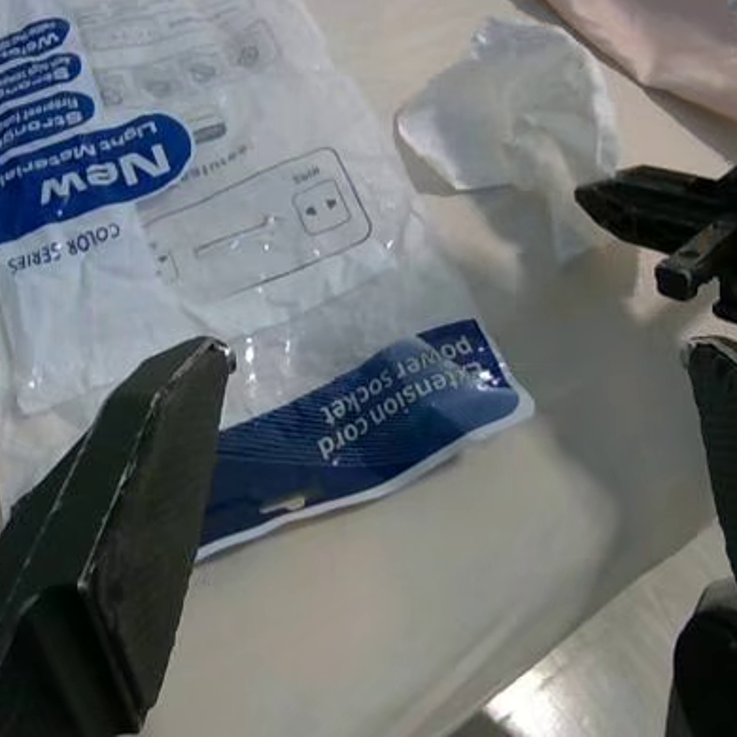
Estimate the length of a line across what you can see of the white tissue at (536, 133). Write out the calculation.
Physical span ≈ 7.0 cm
Edge pixels: (487, 186), (599, 66)
Span in the image = √((599 − 487)² + (186 − 66)²) = 164 px
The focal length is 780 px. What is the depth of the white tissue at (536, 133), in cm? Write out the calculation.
Depth = focal length × physical span ÷ span in the image = 780 × 7.0 ÷ 164 = 33.3 cm
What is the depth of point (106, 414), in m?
0.083
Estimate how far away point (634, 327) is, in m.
0.323
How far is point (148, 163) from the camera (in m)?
0.327
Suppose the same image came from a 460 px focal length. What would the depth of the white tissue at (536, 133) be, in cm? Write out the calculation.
Depth = focal length × physical span ÷ span in the image = 460 × 7.0 ÷ 164 = 19.6 cm
